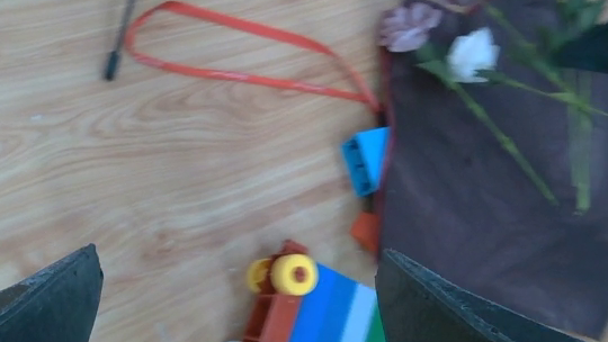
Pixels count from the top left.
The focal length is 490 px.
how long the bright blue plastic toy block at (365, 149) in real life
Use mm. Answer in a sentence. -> The overall length of the bright blue plastic toy block at (365, 149) works out to 51 mm.
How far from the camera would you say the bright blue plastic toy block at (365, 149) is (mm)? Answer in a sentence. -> The estimated depth of the bright blue plastic toy block at (365, 149) from the camera is 386 mm.
